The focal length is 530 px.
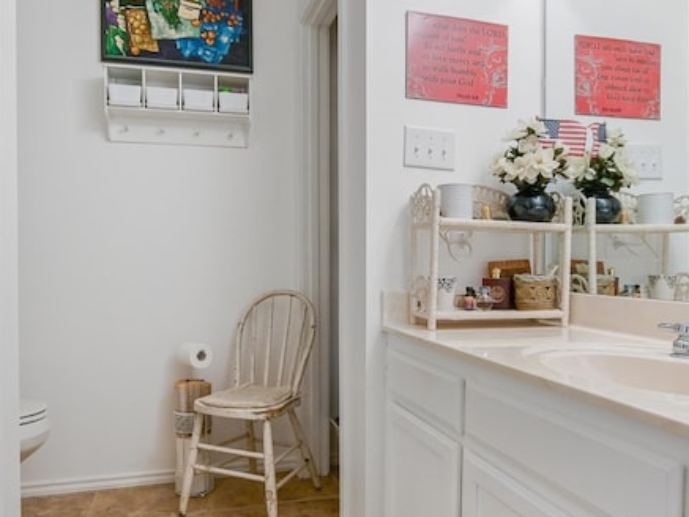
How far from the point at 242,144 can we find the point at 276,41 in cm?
52

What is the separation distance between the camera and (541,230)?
1592 mm

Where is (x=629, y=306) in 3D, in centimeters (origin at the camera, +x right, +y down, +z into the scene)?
(79, 13, 145)

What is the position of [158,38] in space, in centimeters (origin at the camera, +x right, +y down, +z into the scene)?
(-82, -97, 238)

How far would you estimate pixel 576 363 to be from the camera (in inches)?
46.2

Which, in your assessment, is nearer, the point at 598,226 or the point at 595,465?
the point at 595,465

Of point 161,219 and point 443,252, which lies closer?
point 443,252

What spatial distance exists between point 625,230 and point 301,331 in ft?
4.88

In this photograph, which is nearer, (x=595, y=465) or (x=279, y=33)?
(x=595, y=465)

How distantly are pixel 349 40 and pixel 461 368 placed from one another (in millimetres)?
1166

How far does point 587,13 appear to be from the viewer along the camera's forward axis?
1710 millimetres

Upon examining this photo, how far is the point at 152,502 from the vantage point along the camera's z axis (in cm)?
221

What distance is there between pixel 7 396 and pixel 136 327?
1.04 metres

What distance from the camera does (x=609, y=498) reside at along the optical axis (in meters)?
0.76

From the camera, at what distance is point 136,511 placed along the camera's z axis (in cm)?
212

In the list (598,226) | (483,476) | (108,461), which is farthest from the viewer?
(108,461)

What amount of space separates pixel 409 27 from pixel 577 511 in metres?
1.40

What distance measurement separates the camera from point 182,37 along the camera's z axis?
94.9 inches

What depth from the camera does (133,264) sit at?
243 cm

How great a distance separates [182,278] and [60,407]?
0.76m

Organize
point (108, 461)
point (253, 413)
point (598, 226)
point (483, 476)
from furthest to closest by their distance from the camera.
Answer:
point (108, 461) → point (253, 413) → point (598, 226) → point (483, 476)

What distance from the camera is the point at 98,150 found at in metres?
2.38

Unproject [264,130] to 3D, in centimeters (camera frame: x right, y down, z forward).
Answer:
(-38, -61, 257)
